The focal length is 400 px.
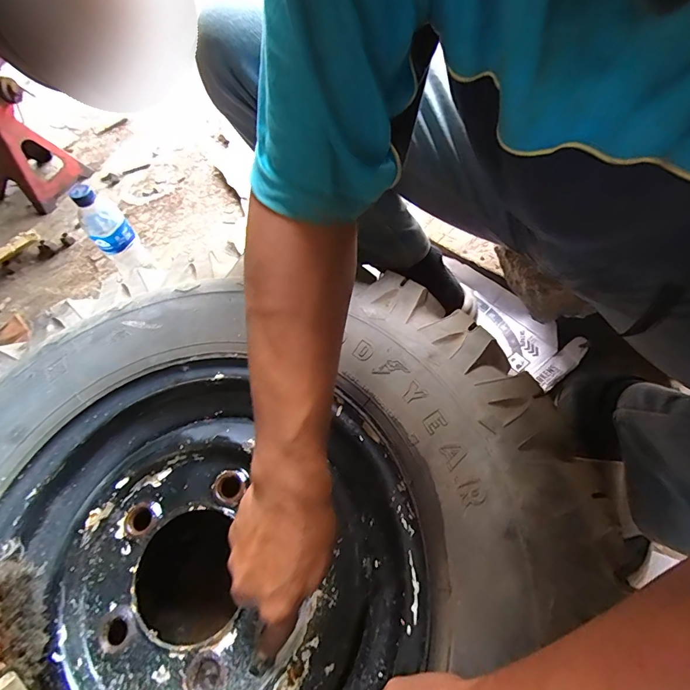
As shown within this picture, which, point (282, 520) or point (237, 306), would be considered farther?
point (237, 306)

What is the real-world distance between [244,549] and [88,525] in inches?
8.26

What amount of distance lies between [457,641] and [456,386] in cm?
21.2

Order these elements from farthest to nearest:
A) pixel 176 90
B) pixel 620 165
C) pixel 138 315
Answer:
pixel 176 90
pixel 138 315
pixel 620 165

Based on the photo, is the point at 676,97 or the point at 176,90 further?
the point at 176,90

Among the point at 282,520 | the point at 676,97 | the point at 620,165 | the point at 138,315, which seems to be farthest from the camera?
the point at 138,315

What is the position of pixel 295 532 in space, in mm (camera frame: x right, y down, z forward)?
(-35, 134, 290)

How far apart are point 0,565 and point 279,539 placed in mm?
299

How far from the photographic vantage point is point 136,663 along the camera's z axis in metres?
0.36

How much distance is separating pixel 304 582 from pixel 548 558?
19.5 cm

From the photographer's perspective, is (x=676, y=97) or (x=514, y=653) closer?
(x=676, y=97)

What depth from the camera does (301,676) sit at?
33.2cm

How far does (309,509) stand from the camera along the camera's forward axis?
29.0 cm

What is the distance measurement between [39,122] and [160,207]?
43.1 centimetres

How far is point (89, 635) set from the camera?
1.216ft

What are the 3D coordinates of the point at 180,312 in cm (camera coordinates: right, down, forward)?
(-20.0, -3.9, 49.1)

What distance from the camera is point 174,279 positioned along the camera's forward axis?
1.737 feet

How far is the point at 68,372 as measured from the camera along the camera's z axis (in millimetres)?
464

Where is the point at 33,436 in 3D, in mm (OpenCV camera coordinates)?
(-340, 100, 442)

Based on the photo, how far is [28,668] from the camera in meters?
0.33

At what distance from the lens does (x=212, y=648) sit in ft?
1.17

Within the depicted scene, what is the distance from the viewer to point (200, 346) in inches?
19.07

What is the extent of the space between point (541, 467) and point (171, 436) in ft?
1.27
